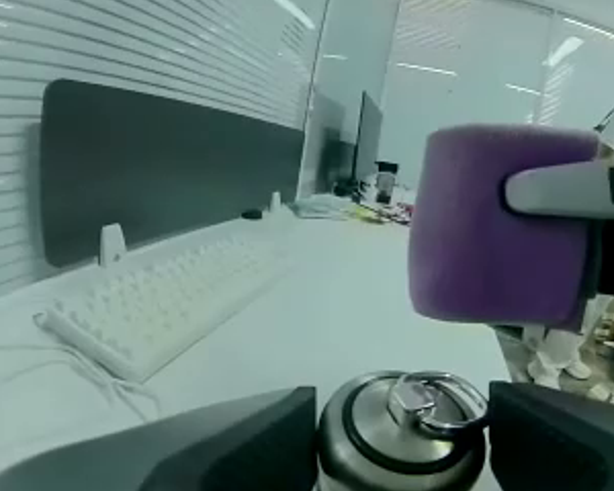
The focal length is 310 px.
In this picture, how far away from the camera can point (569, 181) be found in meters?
0.11

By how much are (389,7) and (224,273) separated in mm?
2119

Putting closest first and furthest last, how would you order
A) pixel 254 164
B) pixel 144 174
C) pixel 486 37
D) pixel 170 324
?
pixel 170 324 → pixel 144 174 → pixel 254 164 → pixel 486 37

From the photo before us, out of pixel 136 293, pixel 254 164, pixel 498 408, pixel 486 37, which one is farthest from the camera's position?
pixel 486 37

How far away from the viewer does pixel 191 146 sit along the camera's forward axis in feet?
1.94

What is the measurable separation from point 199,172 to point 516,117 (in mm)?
2192

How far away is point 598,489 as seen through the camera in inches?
1.22

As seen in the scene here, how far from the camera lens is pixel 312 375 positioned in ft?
0.94

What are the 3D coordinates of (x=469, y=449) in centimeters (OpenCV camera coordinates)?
(4.2, 6.0, 7.0)

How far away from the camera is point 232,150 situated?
0.71 m

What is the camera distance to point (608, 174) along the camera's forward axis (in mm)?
101

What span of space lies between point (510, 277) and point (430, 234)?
2.10 inches

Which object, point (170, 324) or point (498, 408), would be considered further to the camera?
point (170, 324)

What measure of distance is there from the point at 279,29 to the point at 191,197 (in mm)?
541

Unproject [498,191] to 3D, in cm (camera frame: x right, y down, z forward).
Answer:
(10.1, -3.0, 14.3)

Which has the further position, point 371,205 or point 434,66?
point 434,66

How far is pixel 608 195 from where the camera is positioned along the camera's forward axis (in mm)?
102

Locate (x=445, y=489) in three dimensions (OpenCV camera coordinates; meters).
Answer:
(0.032, 0.066, 0.064)

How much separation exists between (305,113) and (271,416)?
1.14 m

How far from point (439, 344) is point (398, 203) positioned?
1.11m

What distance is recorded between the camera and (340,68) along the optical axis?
1243 mm

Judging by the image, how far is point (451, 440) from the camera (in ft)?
0.26
